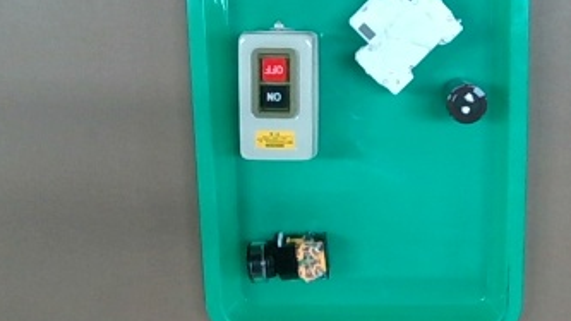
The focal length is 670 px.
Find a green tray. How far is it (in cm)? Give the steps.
Position in the image: (412, 193)
Endpoints: (196, 139), (525, 139)
Apparent size = 525 - 196 = 329 px
Real size ≈ 26.0 cm
Distance from the camera = focal length · real size / apparent size = 670 · 26.0 / 329 = 52.9 cm
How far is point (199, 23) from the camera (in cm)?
51.7
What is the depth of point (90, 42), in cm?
55.2
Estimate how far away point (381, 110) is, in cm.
55.0
